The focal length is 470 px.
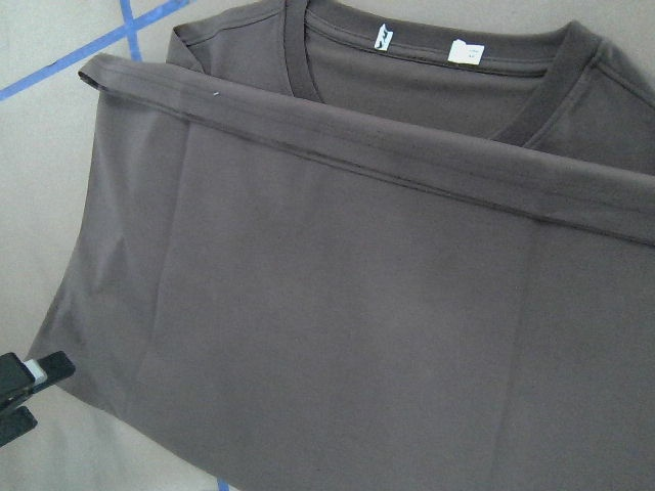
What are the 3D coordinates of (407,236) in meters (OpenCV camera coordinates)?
(0.051, -0.005, 0.305)

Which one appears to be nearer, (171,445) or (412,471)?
(412,471)

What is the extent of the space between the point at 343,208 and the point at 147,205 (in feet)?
0.55

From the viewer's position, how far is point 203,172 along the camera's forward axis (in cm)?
35.8

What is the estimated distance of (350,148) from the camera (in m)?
0.31

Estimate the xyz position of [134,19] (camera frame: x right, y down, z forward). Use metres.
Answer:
(-0.155, -0.179, 0.376)

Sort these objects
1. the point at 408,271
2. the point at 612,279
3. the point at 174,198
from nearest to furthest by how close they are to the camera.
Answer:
1. the point at 612,279
2. the point at 408,271
3. the point at 174,198

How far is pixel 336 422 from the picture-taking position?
328mm

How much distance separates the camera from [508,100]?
11.03 inches

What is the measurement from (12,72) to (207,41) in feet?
0.70

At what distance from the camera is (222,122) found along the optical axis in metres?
0.35

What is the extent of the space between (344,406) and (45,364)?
249 millimetres

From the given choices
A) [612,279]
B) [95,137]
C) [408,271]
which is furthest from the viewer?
[95,137]

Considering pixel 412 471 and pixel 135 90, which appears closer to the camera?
pixel 412 471

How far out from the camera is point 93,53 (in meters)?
0.39

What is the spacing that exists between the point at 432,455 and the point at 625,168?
209 mm

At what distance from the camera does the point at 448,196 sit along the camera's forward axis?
0.29 meters

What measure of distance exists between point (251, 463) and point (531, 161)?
28.7 centimetres

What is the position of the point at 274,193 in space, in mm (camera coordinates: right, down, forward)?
(-38, -36, 336)

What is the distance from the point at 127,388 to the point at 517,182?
341mm

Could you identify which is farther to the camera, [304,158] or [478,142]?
[304,158]

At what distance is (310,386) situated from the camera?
333 mm

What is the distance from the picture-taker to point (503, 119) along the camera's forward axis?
0.28 m
